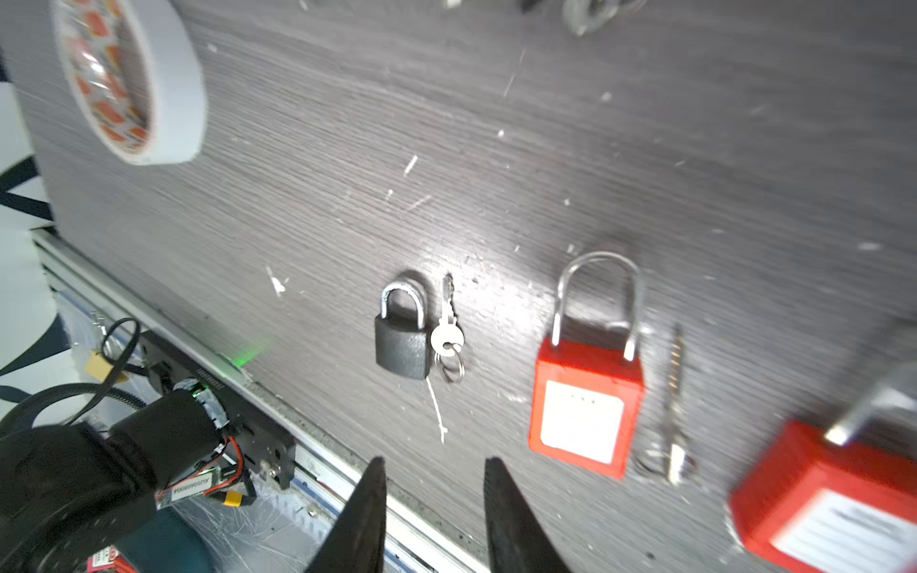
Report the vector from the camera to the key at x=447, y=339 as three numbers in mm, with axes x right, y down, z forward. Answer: [4, 25, 166]
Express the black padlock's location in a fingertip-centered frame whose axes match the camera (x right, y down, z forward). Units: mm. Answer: [-18, -27, 73]
